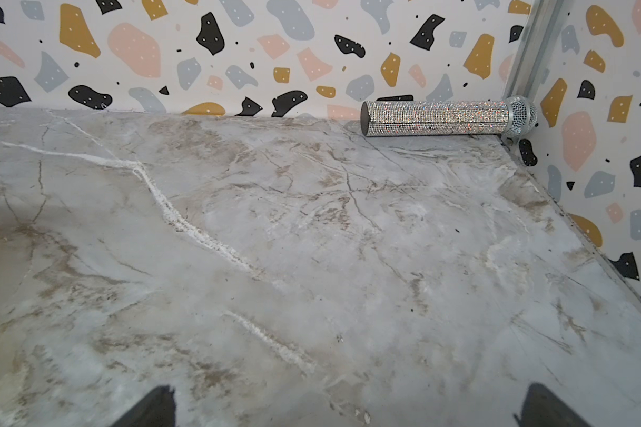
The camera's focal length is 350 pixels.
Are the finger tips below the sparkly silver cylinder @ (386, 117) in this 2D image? Yes.
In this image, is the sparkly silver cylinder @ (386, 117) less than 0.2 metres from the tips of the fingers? No.
